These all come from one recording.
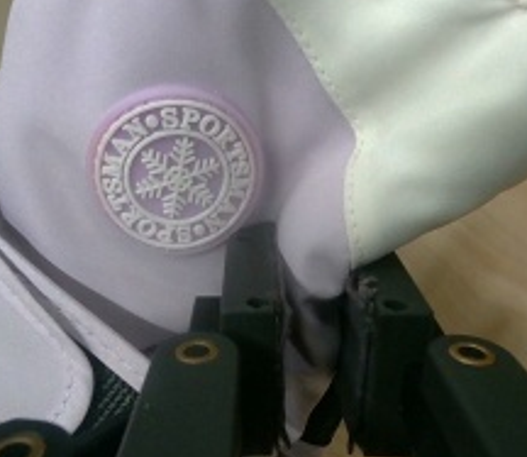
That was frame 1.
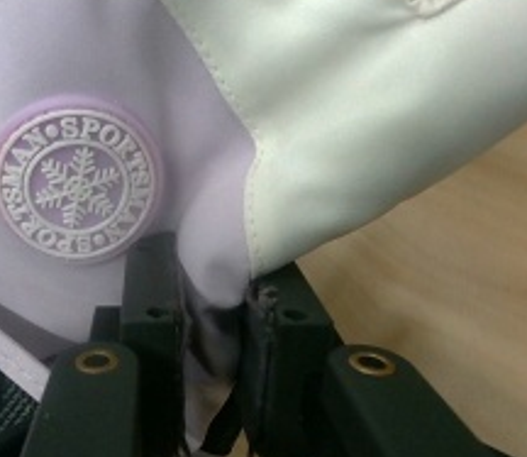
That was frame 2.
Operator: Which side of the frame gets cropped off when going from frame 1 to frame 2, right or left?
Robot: Left.
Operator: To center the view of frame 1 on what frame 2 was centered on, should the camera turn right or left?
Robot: Right.
